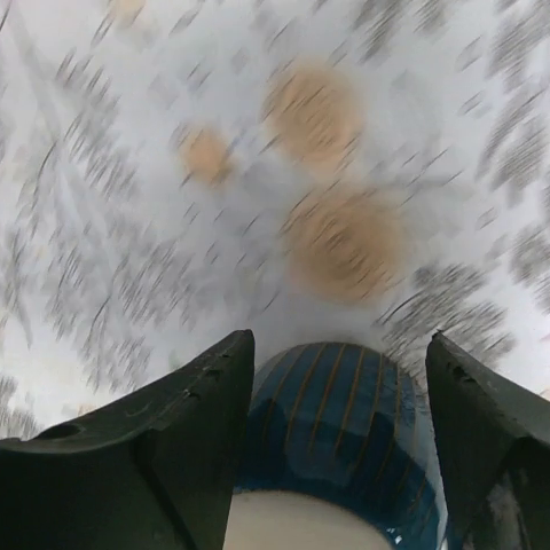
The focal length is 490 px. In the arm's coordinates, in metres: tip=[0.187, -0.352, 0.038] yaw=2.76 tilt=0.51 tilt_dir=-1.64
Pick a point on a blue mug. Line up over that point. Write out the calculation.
Blue mug: at (340, 447)
Spot straight below the gripper: (351, 306)
Error right in the picture ≈ 0.007 m, after correcting for the viewing angle (in raw pixels, the point is left of the landing spot)
Error up in the picture ≈ -0.017 m
Picture right, in the arm's axes = (cos(yaw), sin(yaw)) = (cos(2.76), sin(2.76)) = (-0.928, 0.372)
Picture up, in the arm's axes = (-sin(yaw), cos(yaw)) = (-0.372, -0.928)
Move = error right × picture right + error up × picture up = 0.007 × (-0.928, 0.372) + (-0.017) × (-0.372, -0.928) = (0.000, 0.018) m
New position = tip + move = (0.187, -0.352) + (0.000, 0.018) = (0.187, -0.334) m
Distance to move = √(0.000² + 0.018²) = 0.018 m
Already lined up (within 0.02 m)? 0.018 < 0.02, so yes
